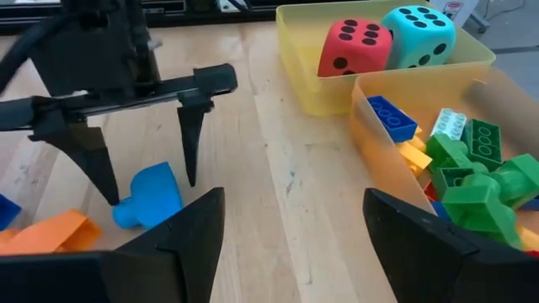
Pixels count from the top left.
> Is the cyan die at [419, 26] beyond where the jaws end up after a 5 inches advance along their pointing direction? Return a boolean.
True
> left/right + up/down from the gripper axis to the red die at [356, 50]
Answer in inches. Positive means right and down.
3.5, -2.2
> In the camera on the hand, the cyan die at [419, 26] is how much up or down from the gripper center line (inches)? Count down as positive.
-3.4
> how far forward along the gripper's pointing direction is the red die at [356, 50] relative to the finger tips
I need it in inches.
9.7
